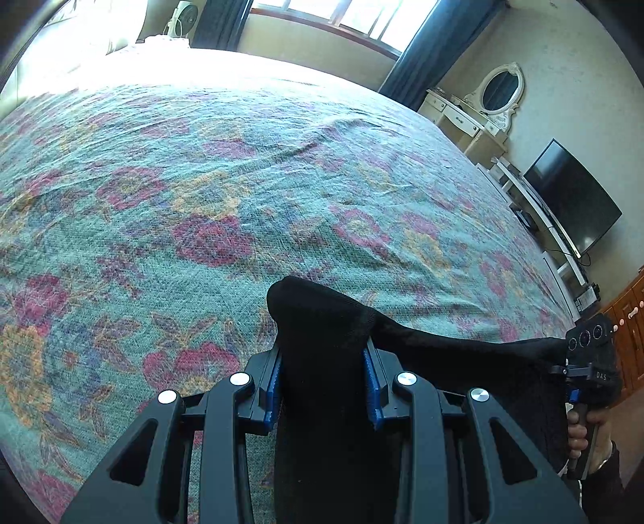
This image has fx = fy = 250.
- depth from camera for pixel (x=312, y=221)
- roughly 24.2 cm
- What's the depth to pixel (x=382, y=377)?
- roughly 7.7 cm
- How far does pixel (x=310, y=109) lie from the point of view of this shot?
- roughly 47.2 cm
- Which is farther away in this picture, pixel (x=424, y=148) or pixel (x=228, y=370)?
- pixel (x=424, y=148)
- how far away is pixel (x=228, y=370) from pixel (x=424, y=148)
- roughly 77.7 cm
- How far from the camera would you say pixel (x=470, y=192) is?
- roughly 59.0 cm
